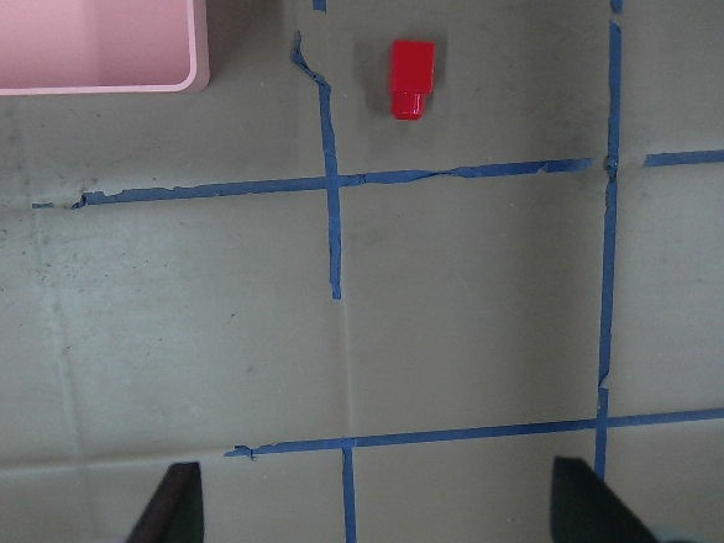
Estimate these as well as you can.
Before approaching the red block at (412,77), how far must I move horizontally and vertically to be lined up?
Right: 5 centimeters and up: 18 centimeters
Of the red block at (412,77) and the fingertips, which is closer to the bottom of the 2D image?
The fingertips
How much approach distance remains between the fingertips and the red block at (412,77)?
Approx. 29 centimeters
